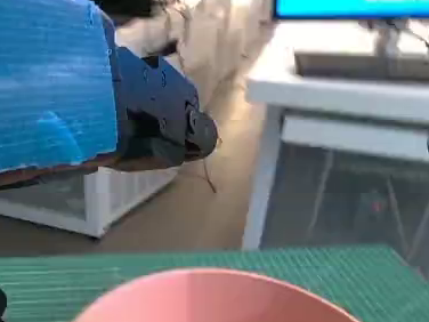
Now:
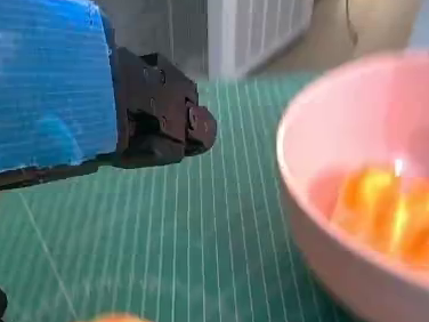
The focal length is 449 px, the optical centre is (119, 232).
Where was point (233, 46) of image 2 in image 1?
[109, 192]
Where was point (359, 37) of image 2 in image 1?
[217, 190]
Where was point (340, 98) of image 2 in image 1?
[132, 305]
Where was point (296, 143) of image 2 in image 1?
out of view
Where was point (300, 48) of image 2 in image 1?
[170, 195]
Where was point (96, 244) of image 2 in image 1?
out of view
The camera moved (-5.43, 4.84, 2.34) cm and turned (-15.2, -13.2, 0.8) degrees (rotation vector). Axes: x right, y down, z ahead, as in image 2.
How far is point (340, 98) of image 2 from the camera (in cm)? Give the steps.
In image 1: (132, 305)
Lens distortion: small
Corrected for the turn = (132, 305) rotated by (15.2, 13.2, -0.8) degrees = (238, 184)
Disparity in x = 238 - 340 = -102 px
Pixels from centre = 238 - 119 = 119 px
Depth = (focal length · move right - pixels from centre · move ahead) / disparity = (449 · (-5.43) - 119 · 2.34) / (-102) = (-2438.07 - 278.46) / (-102) = -2716.53 / (-102) = 26.6 cm
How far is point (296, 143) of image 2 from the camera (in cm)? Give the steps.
In image 1: out of view, so can't triangulate
Depth by eye ≈ 24.3 cm
